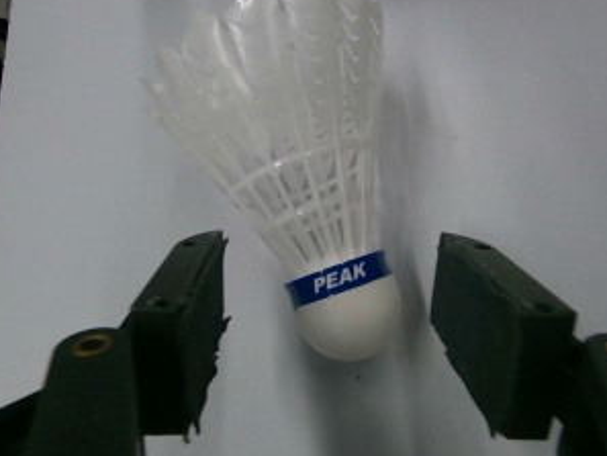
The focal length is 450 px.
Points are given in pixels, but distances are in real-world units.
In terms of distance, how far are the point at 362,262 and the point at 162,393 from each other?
5.2 centimetres

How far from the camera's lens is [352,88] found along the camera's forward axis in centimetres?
8.8

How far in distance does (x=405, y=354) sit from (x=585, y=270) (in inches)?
1.92

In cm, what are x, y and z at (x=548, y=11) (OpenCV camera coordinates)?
(7.5, -6.6, 13.8)

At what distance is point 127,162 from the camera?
15.8cm

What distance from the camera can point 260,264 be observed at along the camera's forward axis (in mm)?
132

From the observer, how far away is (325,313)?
3.99 inches

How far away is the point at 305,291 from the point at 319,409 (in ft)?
0.116

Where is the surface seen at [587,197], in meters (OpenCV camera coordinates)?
(0.074, -0.008, 0.118)

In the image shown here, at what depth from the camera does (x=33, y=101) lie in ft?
0.596

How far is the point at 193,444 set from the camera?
120 mm

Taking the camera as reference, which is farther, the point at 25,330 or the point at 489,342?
the point at 25,330

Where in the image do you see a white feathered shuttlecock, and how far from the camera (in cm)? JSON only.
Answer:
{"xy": [303, 160], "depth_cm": 10.0}

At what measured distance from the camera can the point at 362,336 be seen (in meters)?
0.101

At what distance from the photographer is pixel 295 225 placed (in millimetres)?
102

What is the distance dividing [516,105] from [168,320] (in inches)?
4.55

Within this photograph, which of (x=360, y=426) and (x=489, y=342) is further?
(x=360, y=426)

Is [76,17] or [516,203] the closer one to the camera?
[516,203]
